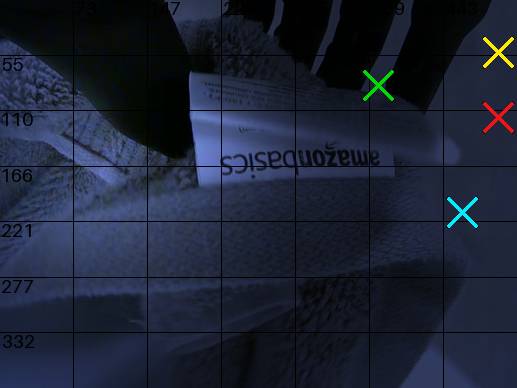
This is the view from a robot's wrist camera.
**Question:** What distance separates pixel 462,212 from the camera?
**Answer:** 23.2 inches

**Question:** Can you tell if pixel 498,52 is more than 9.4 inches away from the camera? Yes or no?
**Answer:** yes

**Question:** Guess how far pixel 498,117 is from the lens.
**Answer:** 21.6 inches

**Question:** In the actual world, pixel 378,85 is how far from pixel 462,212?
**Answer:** 9.3 inches

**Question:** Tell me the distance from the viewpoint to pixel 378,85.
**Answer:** 24.4 inches

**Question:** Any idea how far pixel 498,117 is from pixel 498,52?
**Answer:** 3.6 inches

